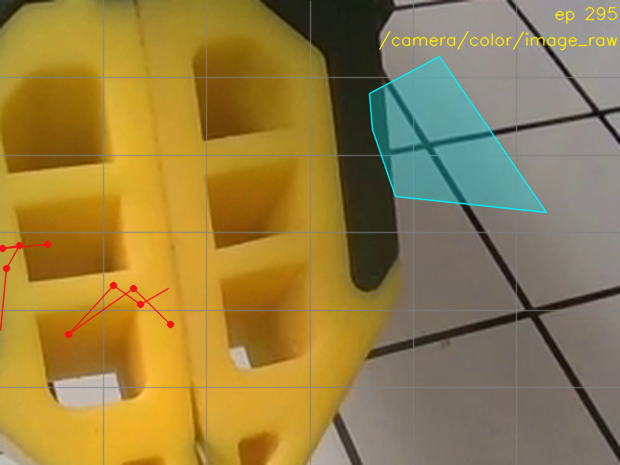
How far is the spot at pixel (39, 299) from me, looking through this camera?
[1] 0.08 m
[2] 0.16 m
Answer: 1
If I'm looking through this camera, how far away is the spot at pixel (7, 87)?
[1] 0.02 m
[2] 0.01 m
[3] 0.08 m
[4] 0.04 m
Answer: 3
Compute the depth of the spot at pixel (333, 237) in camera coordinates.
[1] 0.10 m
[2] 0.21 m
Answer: 1
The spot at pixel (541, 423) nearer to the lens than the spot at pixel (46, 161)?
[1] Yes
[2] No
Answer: 2
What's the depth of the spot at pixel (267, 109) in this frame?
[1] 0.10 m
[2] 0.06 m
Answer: 1
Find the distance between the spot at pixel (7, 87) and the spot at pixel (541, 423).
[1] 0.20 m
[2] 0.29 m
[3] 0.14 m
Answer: 2
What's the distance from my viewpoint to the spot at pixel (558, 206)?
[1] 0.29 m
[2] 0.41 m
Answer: 2
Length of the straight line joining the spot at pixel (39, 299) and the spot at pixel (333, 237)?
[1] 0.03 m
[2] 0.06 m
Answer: 1
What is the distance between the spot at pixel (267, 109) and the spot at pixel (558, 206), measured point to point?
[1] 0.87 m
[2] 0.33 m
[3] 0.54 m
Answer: 2
